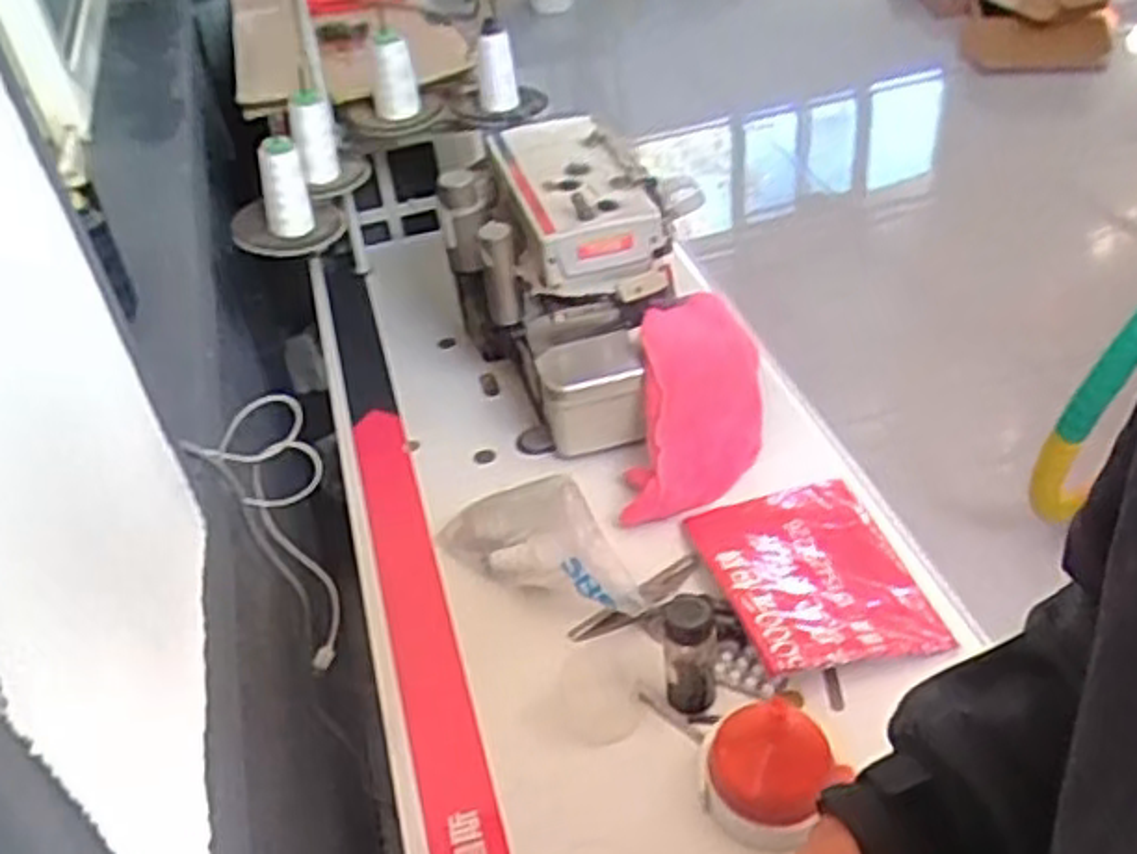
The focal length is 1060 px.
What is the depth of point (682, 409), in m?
1.065
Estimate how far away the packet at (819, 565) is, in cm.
97.6
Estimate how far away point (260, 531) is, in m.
0.925
